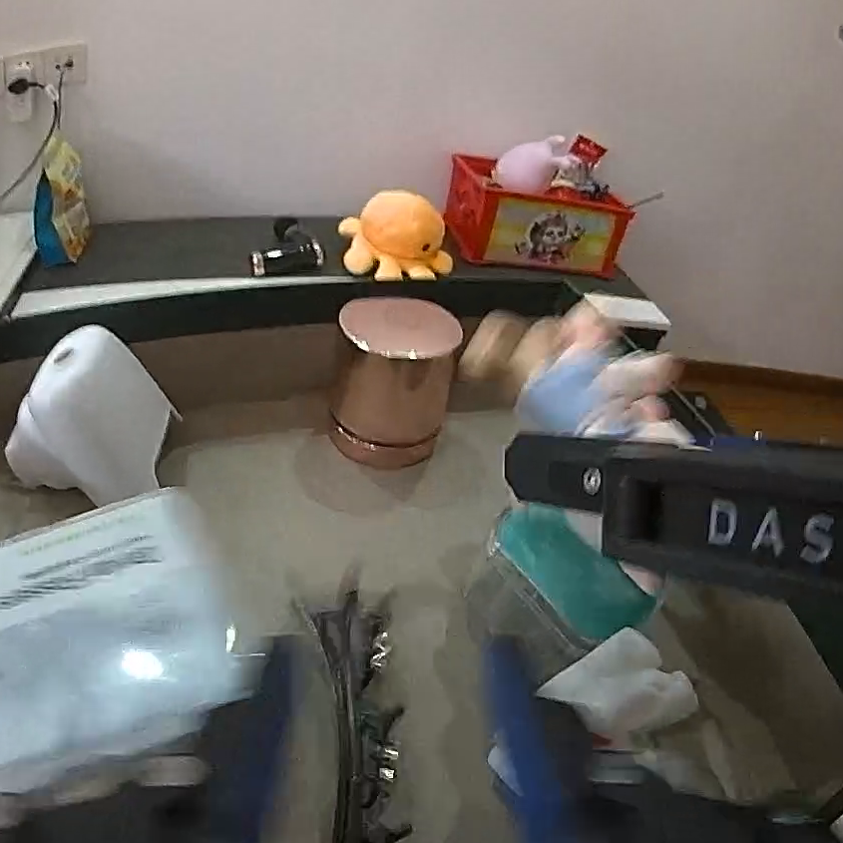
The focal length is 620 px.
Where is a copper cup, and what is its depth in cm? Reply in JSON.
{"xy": [387, 408], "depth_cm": 22.0}
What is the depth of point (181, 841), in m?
0.06
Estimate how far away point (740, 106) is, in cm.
106.8
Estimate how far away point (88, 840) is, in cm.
6.2
